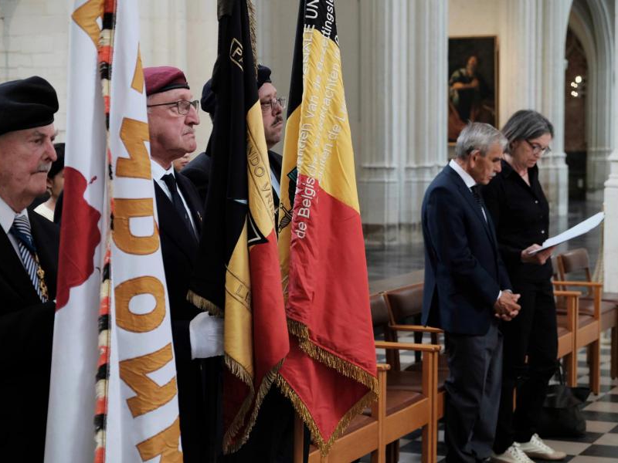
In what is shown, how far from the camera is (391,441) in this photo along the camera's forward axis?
181 inches

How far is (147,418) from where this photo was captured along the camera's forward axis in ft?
7.13

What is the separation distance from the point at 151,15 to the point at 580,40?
26703 mm

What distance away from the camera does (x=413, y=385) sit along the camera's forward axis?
5.10 meters

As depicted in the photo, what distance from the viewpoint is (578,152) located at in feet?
109

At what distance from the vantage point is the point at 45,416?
231cm

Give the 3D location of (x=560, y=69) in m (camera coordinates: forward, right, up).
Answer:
(24.99, 6.47, 4.18)

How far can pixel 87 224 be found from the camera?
83.9 inches

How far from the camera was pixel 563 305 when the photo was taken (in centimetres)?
750

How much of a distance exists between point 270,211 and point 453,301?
2.41m

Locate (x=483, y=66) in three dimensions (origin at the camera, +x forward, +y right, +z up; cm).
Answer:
(2505, 449, 425)

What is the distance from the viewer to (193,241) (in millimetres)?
2812

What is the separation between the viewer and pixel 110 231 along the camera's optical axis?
6.89ft

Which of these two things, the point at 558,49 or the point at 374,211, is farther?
the point at 558,49

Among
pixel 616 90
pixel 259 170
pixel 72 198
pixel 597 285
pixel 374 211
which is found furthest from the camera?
pixel 374 211

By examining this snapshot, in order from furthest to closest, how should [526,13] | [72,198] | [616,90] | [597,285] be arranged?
[526,13], [616,90], [597,285], [72,198]

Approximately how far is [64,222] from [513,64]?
2361 cm

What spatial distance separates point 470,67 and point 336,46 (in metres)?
22.9

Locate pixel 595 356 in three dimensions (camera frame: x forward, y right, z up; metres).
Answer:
(7.19, 2.12, -0.92)

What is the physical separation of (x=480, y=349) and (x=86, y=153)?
3187 mm

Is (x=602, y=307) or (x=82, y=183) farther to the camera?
(x=602, y=307)

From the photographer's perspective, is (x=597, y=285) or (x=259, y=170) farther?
(x=597, y=285)

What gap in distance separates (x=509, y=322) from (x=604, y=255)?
13.9 feet
